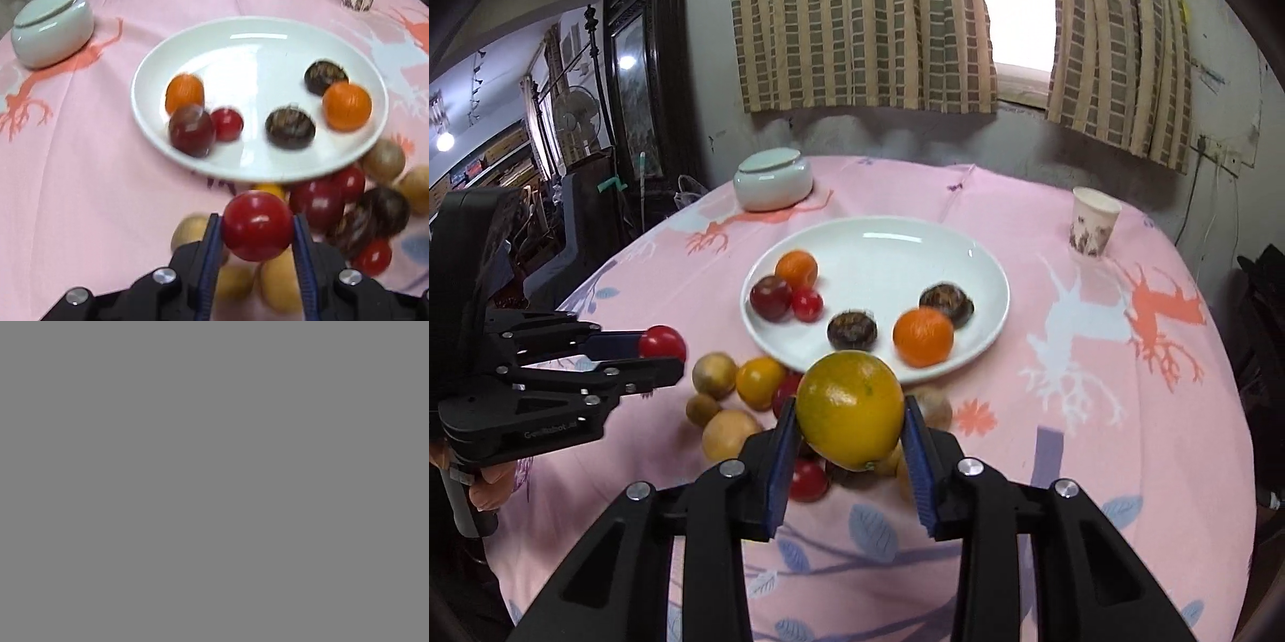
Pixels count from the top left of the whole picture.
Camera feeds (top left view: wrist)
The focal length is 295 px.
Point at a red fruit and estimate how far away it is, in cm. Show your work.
Pixel: (257, 231)
Edge pixels: (221, 225), (293, 227)
Size in the image = sqrt((293 - 221)**2 + (227 - 225)**2) = 72 px
True size ~ 2.7 cm
Depth = focal length * true size / size in the image = 295 * 2.7 / 72 = 11.1 cm
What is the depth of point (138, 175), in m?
0.237
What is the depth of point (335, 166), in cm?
20.8
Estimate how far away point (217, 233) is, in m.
0.105
